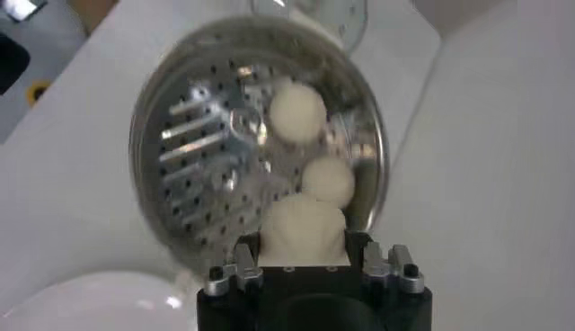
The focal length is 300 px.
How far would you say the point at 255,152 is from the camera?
1.260ft

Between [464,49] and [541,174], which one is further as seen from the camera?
[464,49]

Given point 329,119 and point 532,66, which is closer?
point 329,119

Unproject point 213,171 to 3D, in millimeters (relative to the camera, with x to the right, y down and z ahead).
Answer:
(-94, 1, 365)

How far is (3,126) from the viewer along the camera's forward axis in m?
0.809

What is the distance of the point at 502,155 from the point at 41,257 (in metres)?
0.716

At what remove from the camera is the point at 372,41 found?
0.671m

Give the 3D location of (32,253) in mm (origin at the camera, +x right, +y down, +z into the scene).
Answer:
(-347, 111, 395)

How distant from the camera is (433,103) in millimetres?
687

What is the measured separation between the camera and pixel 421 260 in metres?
0.513

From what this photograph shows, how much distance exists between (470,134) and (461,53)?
0.843ft

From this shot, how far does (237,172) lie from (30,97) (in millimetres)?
832

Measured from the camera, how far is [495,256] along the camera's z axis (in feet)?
1.387

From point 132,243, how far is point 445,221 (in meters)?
0.516

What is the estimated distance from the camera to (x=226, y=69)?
36.7cm

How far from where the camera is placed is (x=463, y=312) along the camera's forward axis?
1.377ft

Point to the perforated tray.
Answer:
[207,170]

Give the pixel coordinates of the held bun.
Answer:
[301, 232]

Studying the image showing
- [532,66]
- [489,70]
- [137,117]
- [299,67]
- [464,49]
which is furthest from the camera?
[464,49]
